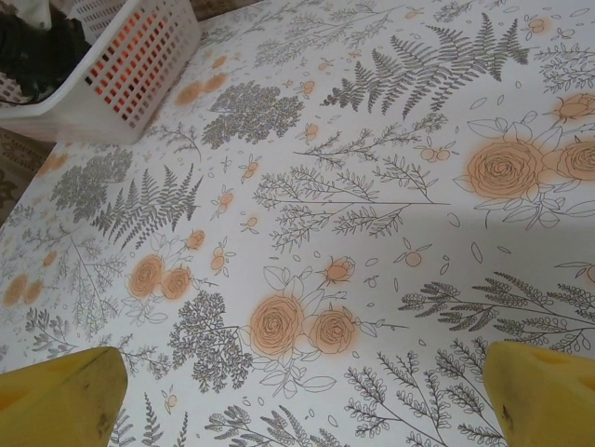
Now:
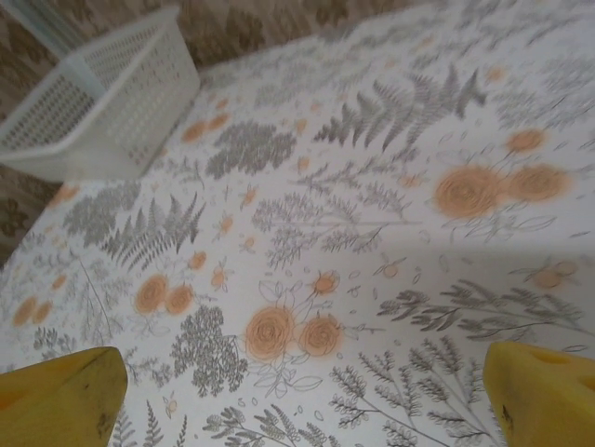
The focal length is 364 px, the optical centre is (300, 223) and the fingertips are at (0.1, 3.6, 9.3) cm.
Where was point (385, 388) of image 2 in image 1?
[408, 395]
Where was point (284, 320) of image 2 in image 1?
[292, 311]
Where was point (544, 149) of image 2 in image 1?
out of view
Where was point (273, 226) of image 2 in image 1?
[278, 204]
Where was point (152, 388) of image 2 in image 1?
[150, 380]
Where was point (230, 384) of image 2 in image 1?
[233, 380]
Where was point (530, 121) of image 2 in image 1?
[582, 83]
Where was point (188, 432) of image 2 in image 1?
[189, 430]
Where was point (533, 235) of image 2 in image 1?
[585, 221]
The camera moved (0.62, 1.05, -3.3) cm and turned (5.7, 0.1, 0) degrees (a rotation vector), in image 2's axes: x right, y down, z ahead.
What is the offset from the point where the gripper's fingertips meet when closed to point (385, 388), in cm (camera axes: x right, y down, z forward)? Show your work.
Match in image 1: (408, 395)
Lens distortion: small
Corrected for the turn = (408, 395) rotated by (-5.7, -0.1, 0) degrees = (413, 442)
Parallax in y = 442 − 388 = 54 px
Pixels from centre = 442 − 223 = 219 px
Depth = (focal length × move down − pixels from centre × move ahead) / parallax = (364 × 1.05 − 219 × (-3.3)) / 54 = (382.2 − (-722.7)) / 54 = 1104.9 / 54 = 20.5 cm
Right of the camera = (x − centre x) × depth / focal length = (385 − 300) × 20.5 / 364 = 4.8 cm
Down from the camera = (y − centre y) × depth / focal length = (388 − 223) × 20.5 / 364 = 9.3 cm
From the fingertips = (right, down, depth) − fingertips = (4.8, 9.3, 20.5) − (0.1, 3.6, 9.3) = (4.7, 5.7, 11.2) cm
Would the fingertips close on that exact spot? no
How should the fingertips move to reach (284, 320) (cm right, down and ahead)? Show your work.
Match in image 1: (292, 311)
Lens distortion: small
Corrected for the turn = (292, 311) rotated by (-5.7, -0.1, 0) degrees = (291, 350)
Parallax in y = 350 − 320 = 30 px
Pixels from centre = 350 − 223 = 127 px
Depth = (focal length × move down − pixels from centre × move ahead) / parallax = (364 × 1.05 − 127 × (-3.3)) / 30 = (382.2 − (-419.1)) / 30 = 801.3 / 30 = 26.7 cm
Right of the camera = (x − centre x) × depth / focal length = (284 − 300) × 26.7 / 364 = -1.2 cm
Down from the camera = (y − centre y) × depth / focal length = (320 − 223) × 26.7 / 364 = 7.1 cm
From the fingertips = (right, down, depth) − fingertips = (-1.2, 7.1, 26.7) − (0.1, 3.6, 9.3) = (-1.3, 3.5, 17.4) cm
Would the fingertips close on that exact spot? no
